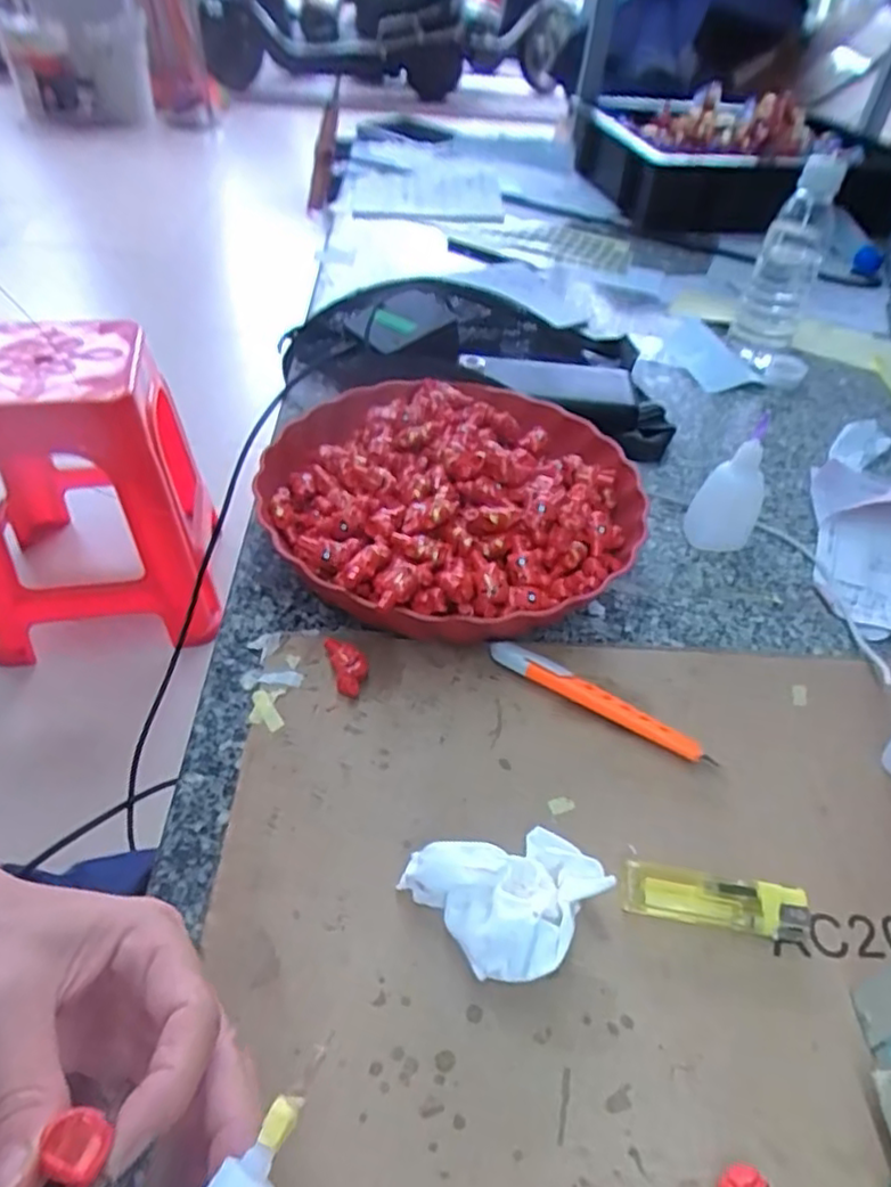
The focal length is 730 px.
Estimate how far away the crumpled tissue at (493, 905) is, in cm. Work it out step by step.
Edges: (410, 855), (564, 960)
Real size ≈ 7.9 cm
Apparent size = √((564 - 410)² + (960 - 855)²) = 186 px
Depth = focal length · real size / apparent size = 730 · 7.9 / 186 = 31.0 cm
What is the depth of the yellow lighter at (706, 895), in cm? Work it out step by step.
Edges: (623, 882), (809, 918)
Real size ≈ 8.4 cm
Apparent size = √((809 - 623)² + (918 - 882)²) = 189 px
Depth = focal length · real size / apparent size = 730 · 8.4 / 189 = 32.4 cm
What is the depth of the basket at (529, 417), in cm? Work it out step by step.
Edges: (254, 506), (647, 506)
Real size ≈ 25.9 cm
Apparent size = 647 - 254 = 393 px
Depth = focal length · real size / apparent size = 730 · 25.9 / 393 = 48.1 cm
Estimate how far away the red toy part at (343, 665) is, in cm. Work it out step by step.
Edges: (334, 638), (352, 699)
Real size ≈ 3.5 cm
Apparent size = √((352 - 334)² + (699 - 638)²) = 64 px
Depth = focal length · real size / apparent size = 730 · 3.5 / 64 = 39.9 cm
